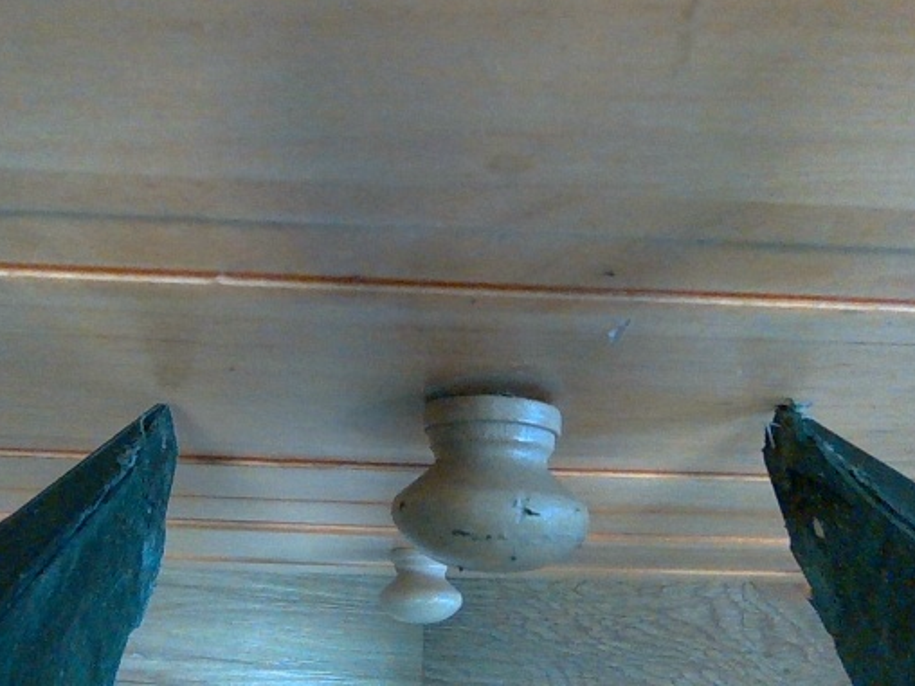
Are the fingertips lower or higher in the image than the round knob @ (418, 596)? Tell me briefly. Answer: In the image, the fingertips appear higher than the round knob @ (418, 596).
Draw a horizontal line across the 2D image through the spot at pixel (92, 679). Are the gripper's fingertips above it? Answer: Yes.
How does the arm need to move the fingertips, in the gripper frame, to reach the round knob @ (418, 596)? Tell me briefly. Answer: Head 2 mm to the left, 125 mm down and 60 mm forward.
